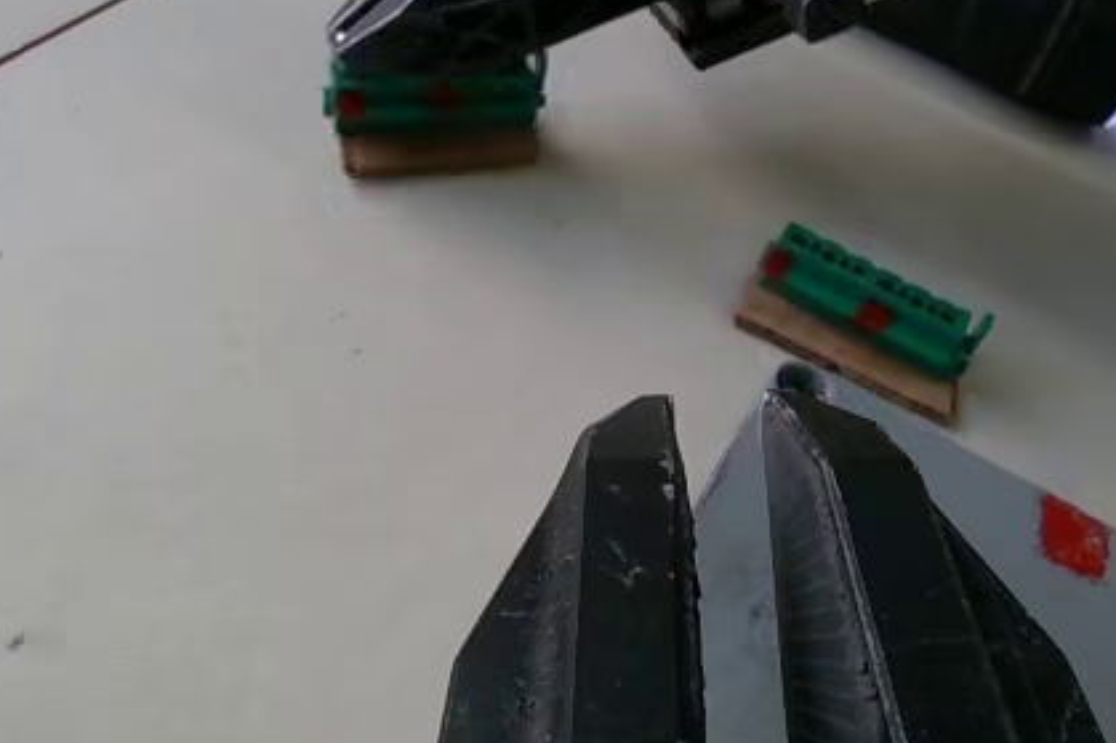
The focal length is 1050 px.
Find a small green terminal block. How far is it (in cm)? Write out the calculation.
Position in the image: (808, 267)
Edge pixels: (765, 252), (974, 351)
Size in the image = sqrt((974 - 765)^2 + (351 - 252)^2) = 231 px
Actual size ≈ 4.9 cm
Distance = focal length * actual size / size in the image = 1050 * 4.9 / 231 = 22.3 cm
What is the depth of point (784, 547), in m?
0.085
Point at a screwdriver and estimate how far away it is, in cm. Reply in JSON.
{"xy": [1050, 33], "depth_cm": 28.5}
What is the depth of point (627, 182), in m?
0.247
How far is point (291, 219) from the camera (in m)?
0.216
